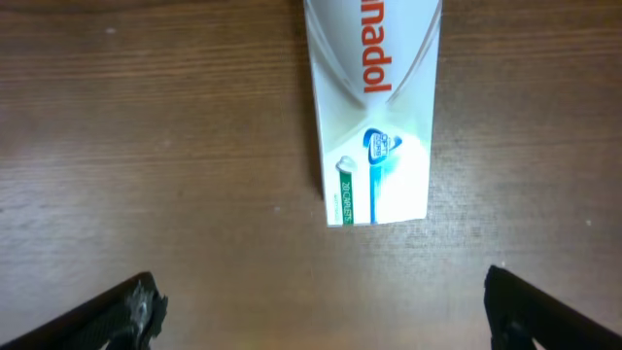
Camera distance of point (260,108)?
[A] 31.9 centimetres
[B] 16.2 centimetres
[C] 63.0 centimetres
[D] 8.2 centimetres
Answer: [B]
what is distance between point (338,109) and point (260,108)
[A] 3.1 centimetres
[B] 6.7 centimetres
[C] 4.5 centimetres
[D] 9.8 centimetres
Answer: [C]
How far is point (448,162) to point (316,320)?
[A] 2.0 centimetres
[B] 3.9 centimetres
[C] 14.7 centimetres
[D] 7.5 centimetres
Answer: [C]
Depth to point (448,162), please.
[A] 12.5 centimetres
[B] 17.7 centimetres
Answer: [B]
